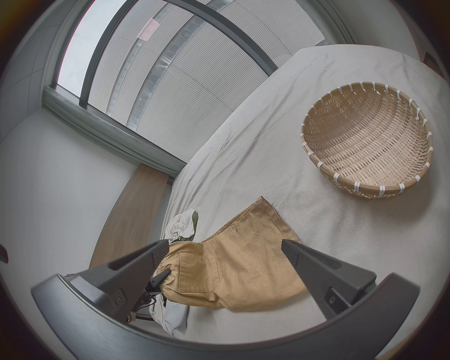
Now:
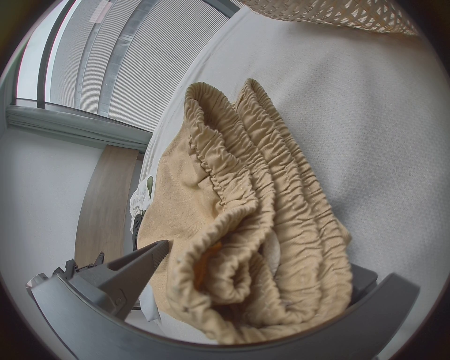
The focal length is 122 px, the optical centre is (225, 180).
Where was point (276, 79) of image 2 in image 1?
[308, 205]
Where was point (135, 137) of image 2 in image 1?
[168, 163]
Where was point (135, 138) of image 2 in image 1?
[168, 164]
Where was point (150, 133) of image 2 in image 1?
[183, 163]
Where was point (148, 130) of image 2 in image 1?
[181, 159]
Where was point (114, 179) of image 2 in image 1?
[145, 197]
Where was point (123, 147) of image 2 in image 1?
[156, 169]
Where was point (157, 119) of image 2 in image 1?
[189, 150]
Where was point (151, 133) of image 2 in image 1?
[184, 163]
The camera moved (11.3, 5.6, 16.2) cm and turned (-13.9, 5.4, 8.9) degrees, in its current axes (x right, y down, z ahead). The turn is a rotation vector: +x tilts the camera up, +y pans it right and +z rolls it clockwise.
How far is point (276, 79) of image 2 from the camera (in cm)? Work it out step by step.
Same point in image 1: (308, 205)
Lens distortion: too large to triangulate
Estimated depth ≈ 8.1 cm
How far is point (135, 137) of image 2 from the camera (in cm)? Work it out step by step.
Same point in image 1: (168, 163)
Lens distortion: too large to triangulate
Estimated depth ≈ 105.0 cm
